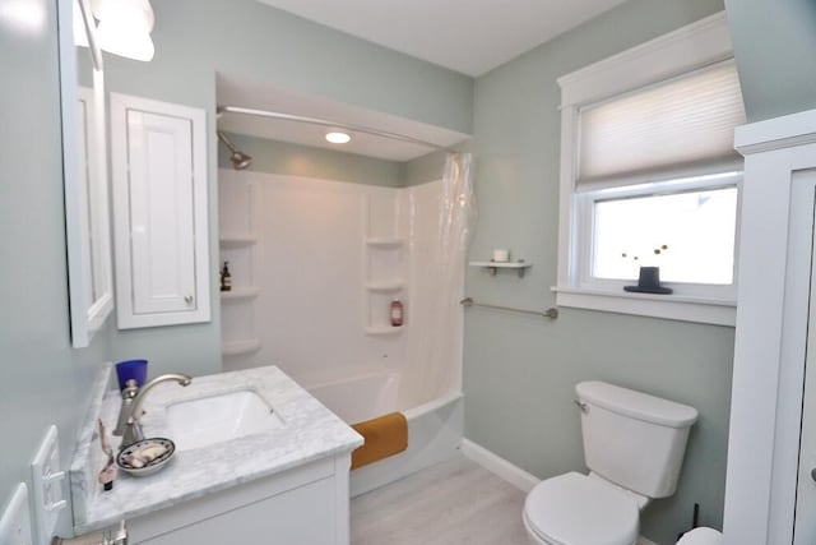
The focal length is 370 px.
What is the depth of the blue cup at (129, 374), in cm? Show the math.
Opposite edges: (115, 371), (148, 371)
True size ≈ 12.5 cm
Size in the image = 148 - 115 = 33 px
Depth = focal length · true size / size in the image = 370 · 12.5 / 33 = 140.2 cm
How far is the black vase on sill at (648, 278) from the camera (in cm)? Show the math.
Opposite edges: (623, 287), (672, 291)
True size ≈ 21.8 cm
Size in the image = √((672 - 623)² + (291 - 287)²) = 49 px
Depth = focal length · true size / size in the image = 370 · 21.8 / 49 = 164.6 cm
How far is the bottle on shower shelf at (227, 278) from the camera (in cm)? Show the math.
Opposite edges: (226, 260), (226, 291)
True size ≈ 21.4 cm
Size in the image = 291 - 260 = 31 px
Depth = focal length · true size / size in the image = 370 · 21.4 / 31 = 255.4 cm
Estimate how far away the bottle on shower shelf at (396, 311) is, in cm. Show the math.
Opposite edges: (396, 299), (396, 327)
True size ≈ 25.0 cm
Size in the image = 327 - 299 = 28 px
Depth = focal length · true size / size in the image = 370 · 25.0 / 28 = 330.4 cm
